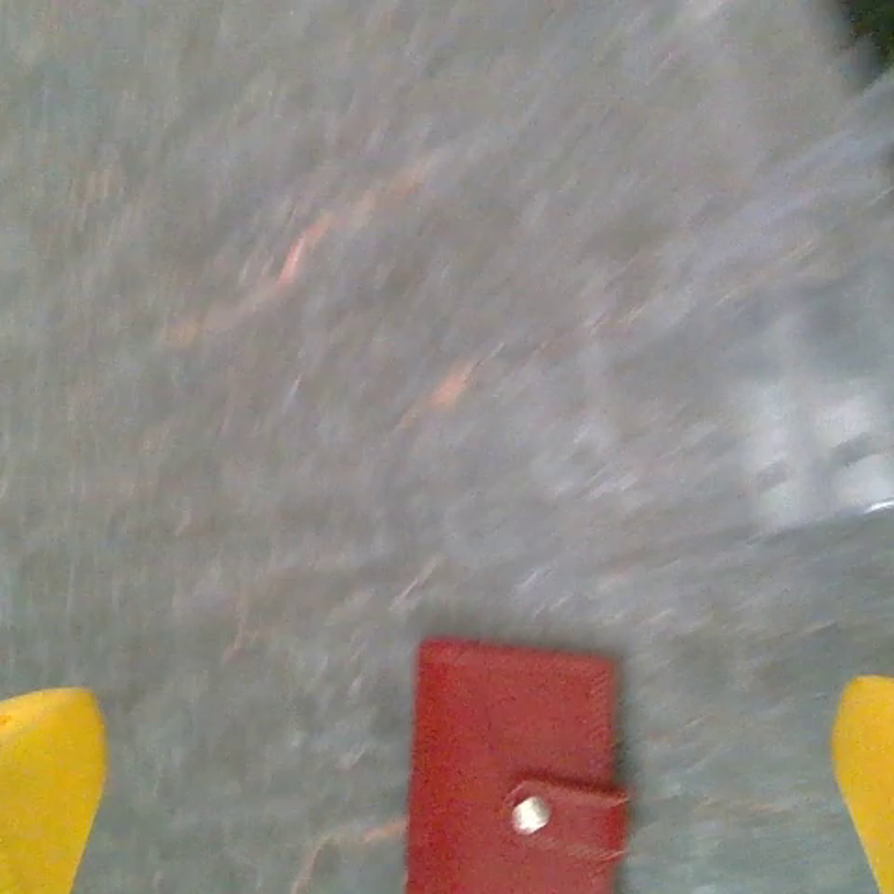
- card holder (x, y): <514, 764>
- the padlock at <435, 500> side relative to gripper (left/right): No padlock in this image.
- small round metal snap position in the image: <529, 812>
